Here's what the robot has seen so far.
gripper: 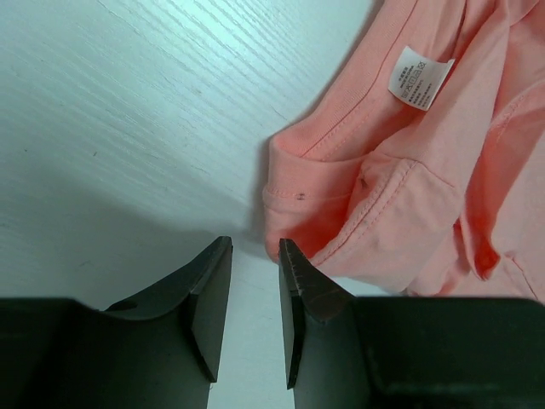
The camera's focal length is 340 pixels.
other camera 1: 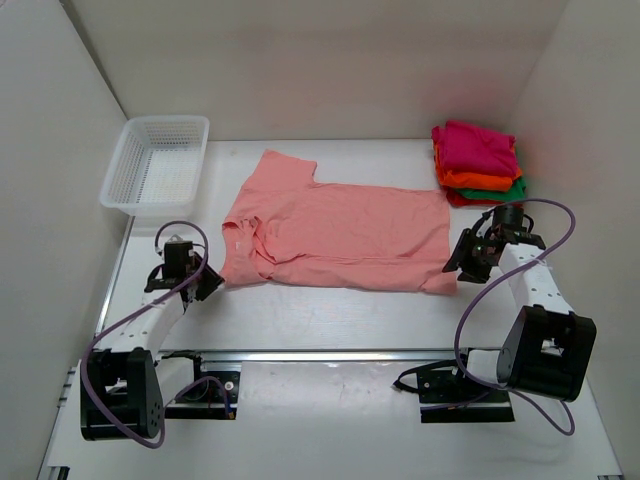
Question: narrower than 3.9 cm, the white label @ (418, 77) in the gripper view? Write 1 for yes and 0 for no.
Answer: 1

